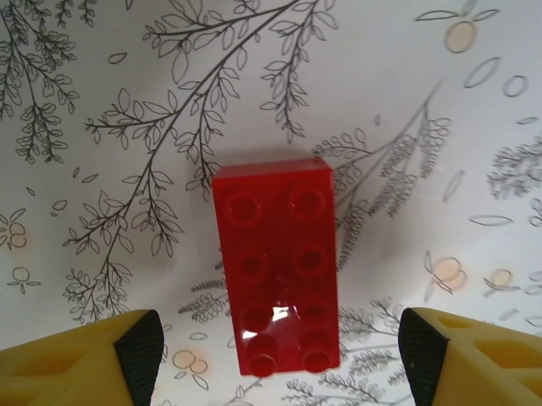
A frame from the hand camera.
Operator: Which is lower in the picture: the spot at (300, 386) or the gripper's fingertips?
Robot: the spot at (300, 386)
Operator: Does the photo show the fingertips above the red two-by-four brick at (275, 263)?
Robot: no
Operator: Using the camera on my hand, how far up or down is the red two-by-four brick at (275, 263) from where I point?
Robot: up 0.018 metres
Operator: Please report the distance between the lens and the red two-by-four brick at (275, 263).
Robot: about 0.090 metres
